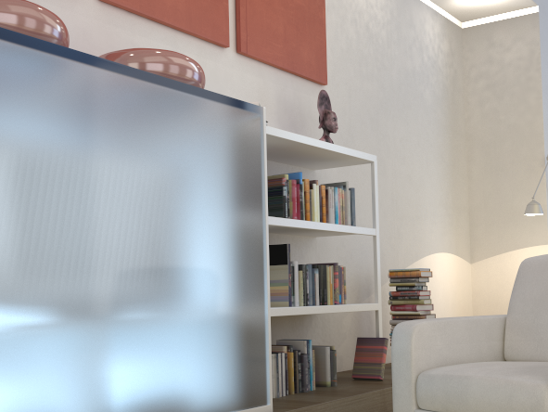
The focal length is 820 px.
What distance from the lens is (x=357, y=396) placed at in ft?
14.0

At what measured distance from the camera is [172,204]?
10.6ft

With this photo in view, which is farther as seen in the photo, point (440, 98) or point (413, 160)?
point (440, 98)

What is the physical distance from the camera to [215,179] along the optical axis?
3462mm

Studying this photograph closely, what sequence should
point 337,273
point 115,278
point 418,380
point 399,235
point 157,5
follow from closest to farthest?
point 115,278 → point 418,380 → point 157,5 → point 337,273 → point 399,235

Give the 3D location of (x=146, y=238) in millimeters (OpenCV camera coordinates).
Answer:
(-479, 120, 3076)

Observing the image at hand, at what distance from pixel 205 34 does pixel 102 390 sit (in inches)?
92.9

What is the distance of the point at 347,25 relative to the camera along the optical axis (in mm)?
6048

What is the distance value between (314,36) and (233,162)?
2241 mm

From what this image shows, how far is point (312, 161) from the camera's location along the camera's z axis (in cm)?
515

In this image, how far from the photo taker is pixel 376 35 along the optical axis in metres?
6.45

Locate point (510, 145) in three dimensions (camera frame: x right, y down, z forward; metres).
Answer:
(2.15, -0.55, 7.66)

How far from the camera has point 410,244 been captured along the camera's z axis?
21.9 feet

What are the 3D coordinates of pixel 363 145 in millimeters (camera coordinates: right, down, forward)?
(650, -443, 6114)

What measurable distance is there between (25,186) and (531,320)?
7.37ft

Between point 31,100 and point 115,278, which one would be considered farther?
point 115,278

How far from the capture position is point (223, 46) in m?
4.73

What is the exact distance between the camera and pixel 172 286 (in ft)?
10.4

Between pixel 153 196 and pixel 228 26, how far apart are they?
1.91 meters

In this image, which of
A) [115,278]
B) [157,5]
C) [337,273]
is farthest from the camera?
[337,273]

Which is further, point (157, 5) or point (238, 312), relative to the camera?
point (157, 5)

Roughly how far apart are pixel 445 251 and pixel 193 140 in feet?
14.4

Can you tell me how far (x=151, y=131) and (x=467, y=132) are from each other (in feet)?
17.3
